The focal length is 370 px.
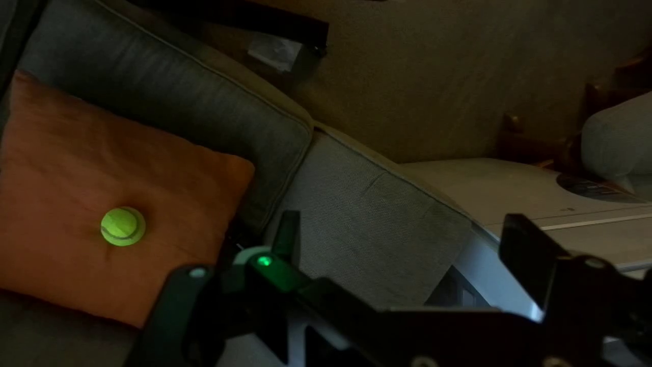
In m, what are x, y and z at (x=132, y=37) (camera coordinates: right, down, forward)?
(-0.352, -0.265, 0.671)

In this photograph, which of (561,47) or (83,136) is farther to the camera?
(561,47)

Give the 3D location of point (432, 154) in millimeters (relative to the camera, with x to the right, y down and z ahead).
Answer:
(377, -112, 1356)

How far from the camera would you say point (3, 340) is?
59.7 cm

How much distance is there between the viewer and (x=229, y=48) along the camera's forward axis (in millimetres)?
1111

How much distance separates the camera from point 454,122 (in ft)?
4.422

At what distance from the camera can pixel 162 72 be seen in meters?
0.689

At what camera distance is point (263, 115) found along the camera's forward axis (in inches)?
29.95

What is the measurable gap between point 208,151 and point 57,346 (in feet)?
1.357

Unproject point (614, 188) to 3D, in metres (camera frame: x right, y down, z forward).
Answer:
(0.726, 0.009, 0.953)

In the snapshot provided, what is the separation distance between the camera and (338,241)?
667 mm

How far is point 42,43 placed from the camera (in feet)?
2.126

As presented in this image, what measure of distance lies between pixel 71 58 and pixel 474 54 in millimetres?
1184

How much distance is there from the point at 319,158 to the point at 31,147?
48.0cm

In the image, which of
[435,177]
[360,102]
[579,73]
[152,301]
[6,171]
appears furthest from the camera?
[579,73]

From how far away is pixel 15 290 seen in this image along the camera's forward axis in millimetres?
649

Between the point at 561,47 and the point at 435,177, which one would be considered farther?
the point at 561,47

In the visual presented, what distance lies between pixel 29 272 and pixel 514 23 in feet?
4.971

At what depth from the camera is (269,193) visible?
81.8cm

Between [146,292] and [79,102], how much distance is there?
34.2cm

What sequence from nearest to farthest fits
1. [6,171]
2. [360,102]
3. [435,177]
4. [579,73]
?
[6,171] → [435,177] → [360,102] → [579,73]

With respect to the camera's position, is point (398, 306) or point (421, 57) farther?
point (421, 57)

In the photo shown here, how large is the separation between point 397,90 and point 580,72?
73.6cm
